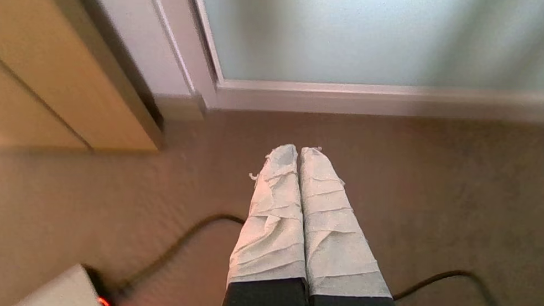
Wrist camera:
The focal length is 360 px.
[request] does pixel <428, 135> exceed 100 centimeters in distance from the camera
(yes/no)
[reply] no
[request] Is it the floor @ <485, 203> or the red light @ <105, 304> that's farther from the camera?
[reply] the floor
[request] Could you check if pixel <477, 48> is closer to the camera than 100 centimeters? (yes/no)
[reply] yes
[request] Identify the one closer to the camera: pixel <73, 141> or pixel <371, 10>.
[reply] pixel <371, 10>
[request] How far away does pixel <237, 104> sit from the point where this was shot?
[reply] about 81.0 centimeters
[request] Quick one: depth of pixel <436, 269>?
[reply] about 65.7 centimeters
